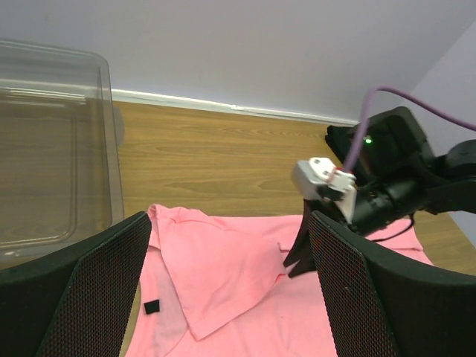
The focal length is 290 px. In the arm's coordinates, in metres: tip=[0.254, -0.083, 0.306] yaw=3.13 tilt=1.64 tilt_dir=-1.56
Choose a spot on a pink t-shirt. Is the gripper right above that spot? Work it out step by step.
Pink t-shirt: pixel (213, 271)
Where the gripper would land: (158, 351)
Gap right in the picture ≈ 0.063 m
Gap up in the picture ≈ 0.115 m
Picture right, in the arm's axes = (cos(yaw), sin(yaw)) = (cos(3.13), sin(3.13)) = (-1.000, 0.012)
Picture up, in the arm's axes = (-sin(yaw), cos(yaw)) = (-0.012, -1.000)
Move = gap right × picture right + gap up × picture up = 0.063 × (-1.000, 0.012) + 0.115 × (-0.012, -1.000) = (-0.064, -0.114) m
Goal = tip + move = (0.254, -0.083) + (-0.064, -0.114) = (0.190, -0.197) m
Length of the move = √((-0.064)² + (-0.114)²) = 0.131 m
Lined up (within 0.02 m)? 0.131 ≥ 0.02, so no
